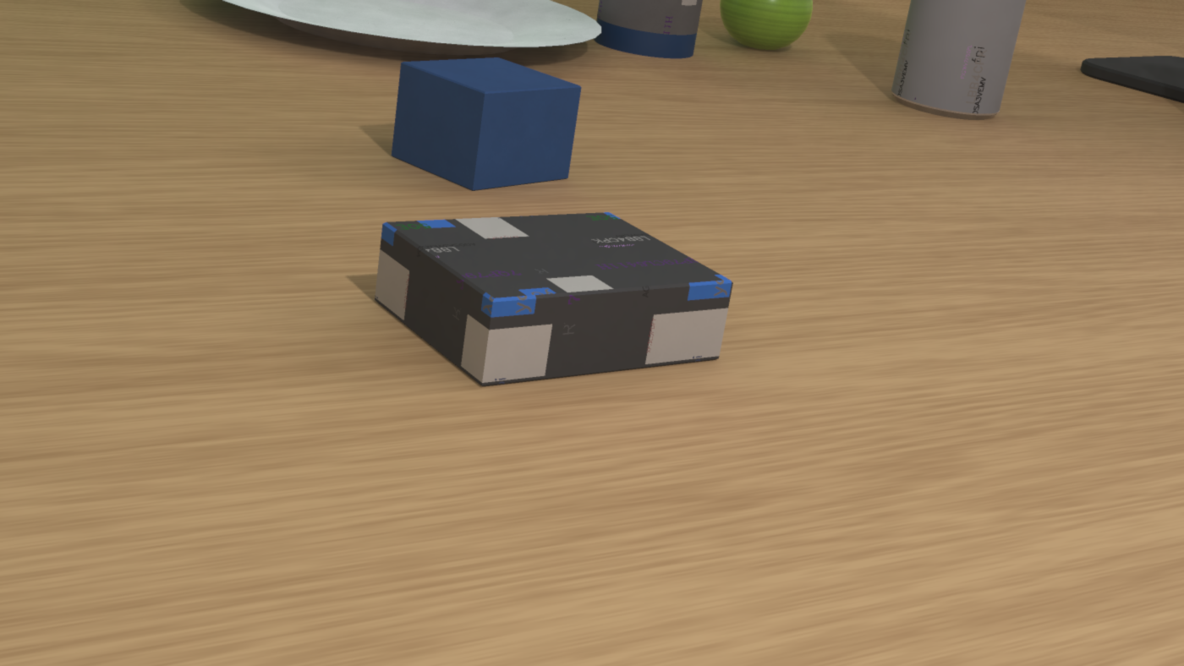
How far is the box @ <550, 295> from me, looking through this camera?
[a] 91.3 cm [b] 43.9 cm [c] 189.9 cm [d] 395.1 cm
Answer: b
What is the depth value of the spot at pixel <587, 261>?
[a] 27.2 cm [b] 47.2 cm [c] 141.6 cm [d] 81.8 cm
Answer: b
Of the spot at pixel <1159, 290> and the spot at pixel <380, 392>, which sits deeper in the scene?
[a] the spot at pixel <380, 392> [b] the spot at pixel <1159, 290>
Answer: b
